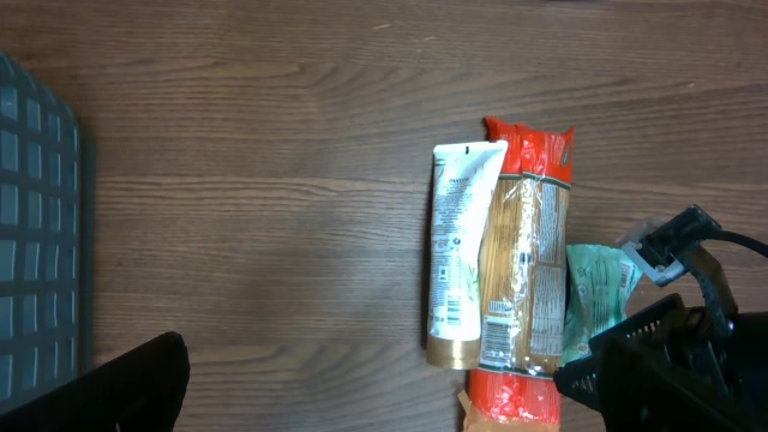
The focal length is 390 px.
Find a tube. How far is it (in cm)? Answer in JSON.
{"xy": [468, 162], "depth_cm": 37.3}
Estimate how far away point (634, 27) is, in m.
0.446
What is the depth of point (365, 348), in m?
0.376
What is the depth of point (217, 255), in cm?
37.4
